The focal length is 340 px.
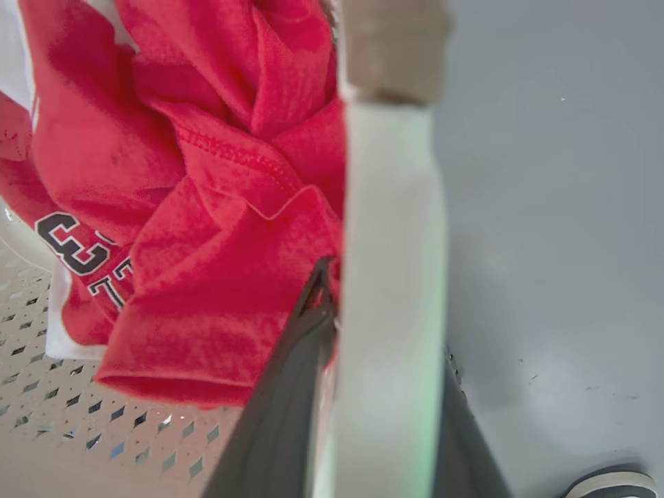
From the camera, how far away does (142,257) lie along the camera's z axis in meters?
0.17

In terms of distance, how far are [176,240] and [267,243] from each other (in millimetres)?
51

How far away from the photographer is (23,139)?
0.21 m

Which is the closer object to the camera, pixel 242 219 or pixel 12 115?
pixel 242 219

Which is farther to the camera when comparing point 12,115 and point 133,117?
point 12,115

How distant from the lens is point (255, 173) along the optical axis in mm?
145

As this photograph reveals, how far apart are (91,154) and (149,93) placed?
4.0cm

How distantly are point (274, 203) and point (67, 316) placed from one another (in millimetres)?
171

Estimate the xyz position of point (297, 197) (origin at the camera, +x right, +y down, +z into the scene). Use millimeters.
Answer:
(-15, -22, 148)

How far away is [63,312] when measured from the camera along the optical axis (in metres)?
0.22

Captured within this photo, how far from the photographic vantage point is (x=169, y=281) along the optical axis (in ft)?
0.56

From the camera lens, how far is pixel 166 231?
17.1cm

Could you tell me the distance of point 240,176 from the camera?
147 mm

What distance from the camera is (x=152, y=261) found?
6.85 inches

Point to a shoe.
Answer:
[611,485]

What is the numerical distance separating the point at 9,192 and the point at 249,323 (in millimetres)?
156

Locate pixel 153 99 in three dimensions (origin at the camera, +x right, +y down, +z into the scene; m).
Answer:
(-0.080, -0.067, 0.154)
